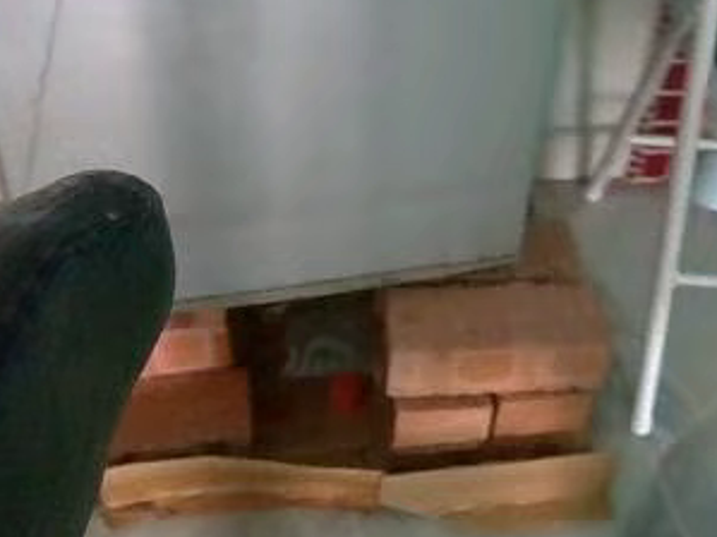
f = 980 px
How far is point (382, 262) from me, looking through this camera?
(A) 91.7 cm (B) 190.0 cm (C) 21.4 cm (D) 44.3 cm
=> A
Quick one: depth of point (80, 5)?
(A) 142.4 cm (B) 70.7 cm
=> B
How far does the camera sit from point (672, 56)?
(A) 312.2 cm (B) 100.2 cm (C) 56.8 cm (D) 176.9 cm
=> B
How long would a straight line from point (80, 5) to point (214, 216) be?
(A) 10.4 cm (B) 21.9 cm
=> B
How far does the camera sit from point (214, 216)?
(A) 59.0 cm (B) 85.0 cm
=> B
